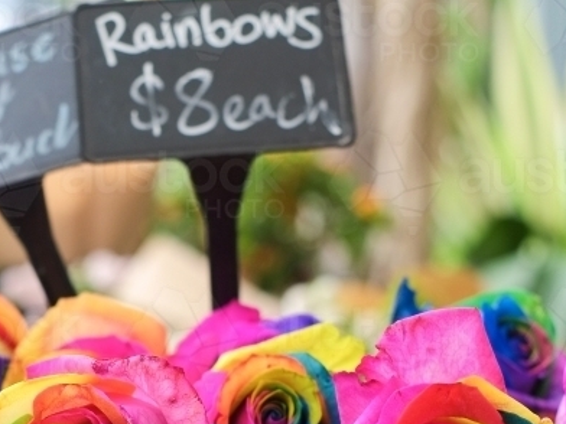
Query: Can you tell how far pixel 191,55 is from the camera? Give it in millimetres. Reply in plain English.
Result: The camera depth at pixel 191,55 is 515 millimetres.
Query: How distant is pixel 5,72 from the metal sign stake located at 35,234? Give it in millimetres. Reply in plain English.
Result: The 3D distance between the metal sign stake located at 35,234 and pixel 5,72 comes to 42 millimetres.
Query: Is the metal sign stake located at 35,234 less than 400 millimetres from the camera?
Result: no
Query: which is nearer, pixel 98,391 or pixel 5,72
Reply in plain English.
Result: In this photo, of pixel 98,391 and pixel 5,72, the one closer to the camera is pixel 98,391.
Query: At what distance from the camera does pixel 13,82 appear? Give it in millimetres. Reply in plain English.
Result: In camera coordinates, pixel 13,82 has a depth of 525 millimetres.
